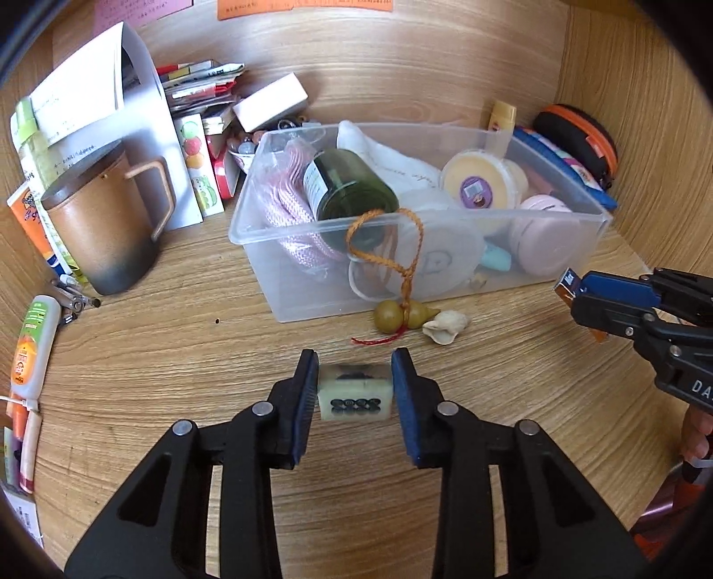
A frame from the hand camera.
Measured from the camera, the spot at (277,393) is 0.09 metres away.
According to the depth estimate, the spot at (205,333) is 0.16 metres from the camera.
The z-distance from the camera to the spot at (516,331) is 0.17 metres.
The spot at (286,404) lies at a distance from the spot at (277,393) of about 0.01 metres.
